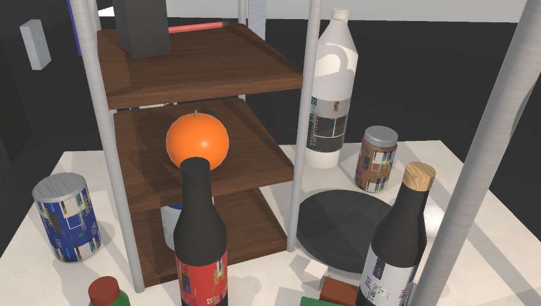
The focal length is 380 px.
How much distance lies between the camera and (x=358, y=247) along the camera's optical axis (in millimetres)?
607

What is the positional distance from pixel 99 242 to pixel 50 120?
214.5 centimetres

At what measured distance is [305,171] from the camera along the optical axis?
0.79 metres

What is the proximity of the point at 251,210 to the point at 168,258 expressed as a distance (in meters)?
0.16

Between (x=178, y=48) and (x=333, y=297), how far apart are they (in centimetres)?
38.9

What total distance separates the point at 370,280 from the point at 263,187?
31.3 cm

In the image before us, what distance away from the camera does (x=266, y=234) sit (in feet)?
1.99

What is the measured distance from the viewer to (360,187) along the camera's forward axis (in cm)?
73.5

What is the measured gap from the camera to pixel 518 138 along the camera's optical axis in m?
2.47

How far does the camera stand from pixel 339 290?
1.657 ft

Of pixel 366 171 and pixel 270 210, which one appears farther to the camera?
pixel 366 171

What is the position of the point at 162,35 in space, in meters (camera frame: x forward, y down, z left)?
(0.474, -0.147, 0.135)

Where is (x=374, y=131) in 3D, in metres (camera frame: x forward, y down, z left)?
(0.699, -0.040, -0.191)

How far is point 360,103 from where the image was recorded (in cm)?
281.2

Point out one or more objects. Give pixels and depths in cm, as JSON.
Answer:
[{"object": "plate", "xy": [339, 227], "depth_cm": 64.5}, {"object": "bottle", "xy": [200, 240], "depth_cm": 40.7}, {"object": "cube", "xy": [314, 275], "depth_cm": 53.0}]

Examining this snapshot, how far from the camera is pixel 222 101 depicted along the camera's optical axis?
699mm

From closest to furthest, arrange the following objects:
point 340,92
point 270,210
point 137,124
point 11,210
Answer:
point 137,124
point 270,210
point 340,92
point 11,210

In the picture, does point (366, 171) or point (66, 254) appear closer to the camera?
point (66, 254)
